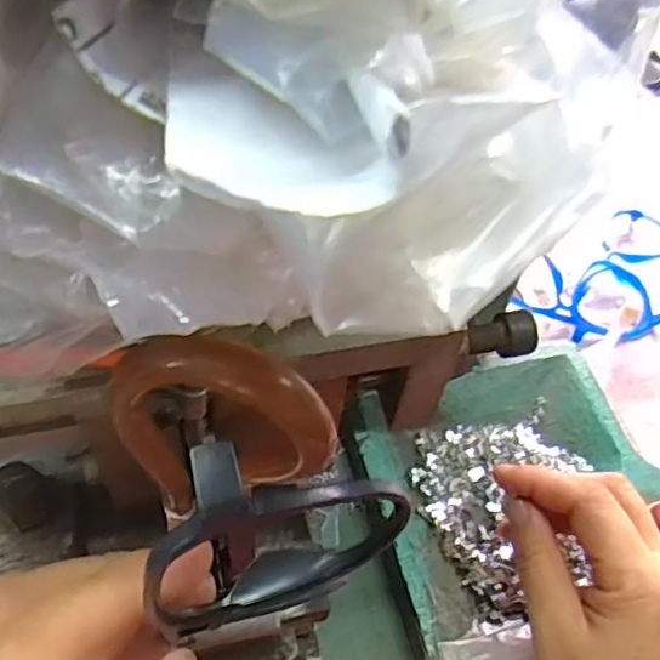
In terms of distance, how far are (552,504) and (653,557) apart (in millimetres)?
44

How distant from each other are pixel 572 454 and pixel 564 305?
15.6 cm

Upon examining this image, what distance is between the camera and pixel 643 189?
26.98 inches

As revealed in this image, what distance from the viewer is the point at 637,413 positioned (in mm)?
518

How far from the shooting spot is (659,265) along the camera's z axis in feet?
1.875

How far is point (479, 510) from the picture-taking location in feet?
1.289

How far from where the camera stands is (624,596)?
0.286 meters

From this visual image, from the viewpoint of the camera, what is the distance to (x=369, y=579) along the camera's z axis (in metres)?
0.381

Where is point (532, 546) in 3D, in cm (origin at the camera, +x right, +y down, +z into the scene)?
(9.0, 9.7, 32.0)

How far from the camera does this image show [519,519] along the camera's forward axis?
0.330m

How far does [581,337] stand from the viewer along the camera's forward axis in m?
0.530

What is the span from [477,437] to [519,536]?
95 millimetres

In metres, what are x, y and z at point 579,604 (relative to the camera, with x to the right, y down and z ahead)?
(0.105, 0.117, 0.302)

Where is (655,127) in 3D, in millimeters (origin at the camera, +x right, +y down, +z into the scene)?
(299, -180, 725)

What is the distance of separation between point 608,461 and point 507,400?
65 millimetres

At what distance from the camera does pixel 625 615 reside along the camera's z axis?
0.283 m
